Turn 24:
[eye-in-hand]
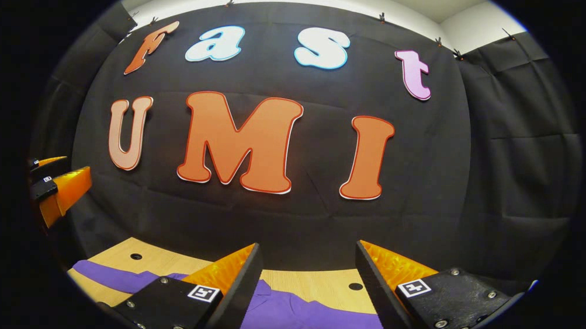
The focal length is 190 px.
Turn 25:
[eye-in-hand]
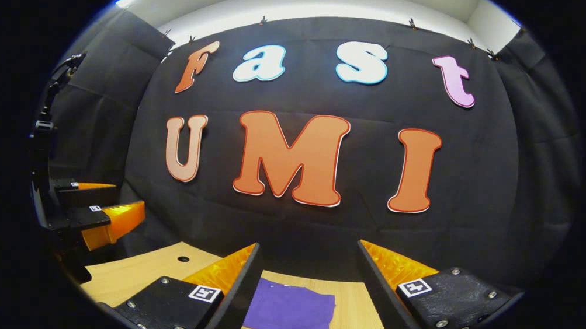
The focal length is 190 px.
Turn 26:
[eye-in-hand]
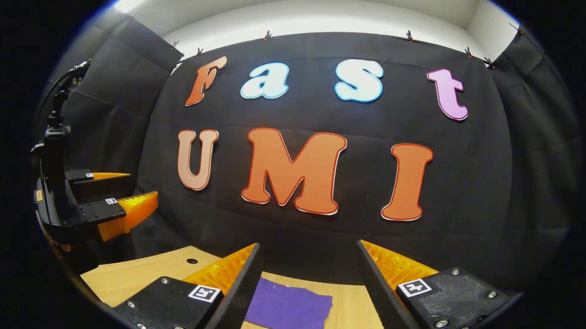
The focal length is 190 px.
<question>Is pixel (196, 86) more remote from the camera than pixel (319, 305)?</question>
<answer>Yes</answer>
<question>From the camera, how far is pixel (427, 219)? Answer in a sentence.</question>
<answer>It's 53.5 cm away.</answer>
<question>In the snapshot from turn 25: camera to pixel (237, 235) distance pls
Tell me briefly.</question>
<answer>65.2 cm from the camera.</answer>
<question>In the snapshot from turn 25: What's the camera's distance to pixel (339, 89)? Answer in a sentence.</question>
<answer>Its depth is about 54.3 cm.</answer>
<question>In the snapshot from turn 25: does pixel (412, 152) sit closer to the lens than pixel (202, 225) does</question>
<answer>Yes</answer>
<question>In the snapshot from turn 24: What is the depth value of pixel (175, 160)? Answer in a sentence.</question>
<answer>It's roughly 50.1 cm from the lens.</answer>
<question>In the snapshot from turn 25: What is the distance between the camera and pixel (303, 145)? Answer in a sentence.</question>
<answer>I'd say 55.6 cm.</answer>
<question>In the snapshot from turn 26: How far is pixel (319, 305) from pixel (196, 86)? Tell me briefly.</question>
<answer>121.8 cm or so.</answer>
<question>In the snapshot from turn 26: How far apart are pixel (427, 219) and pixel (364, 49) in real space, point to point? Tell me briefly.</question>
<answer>About 82.2 cm, straight-line.</answer>
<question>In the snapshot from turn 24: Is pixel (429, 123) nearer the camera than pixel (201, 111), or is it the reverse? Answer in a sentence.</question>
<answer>Pixel (201, 111) is closer.</answer>
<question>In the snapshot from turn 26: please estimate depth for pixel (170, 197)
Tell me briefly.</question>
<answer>Estimated at 79.2 cm.</answer>
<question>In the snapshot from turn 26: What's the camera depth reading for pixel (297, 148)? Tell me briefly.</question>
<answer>63.5 cm or so.</answer>
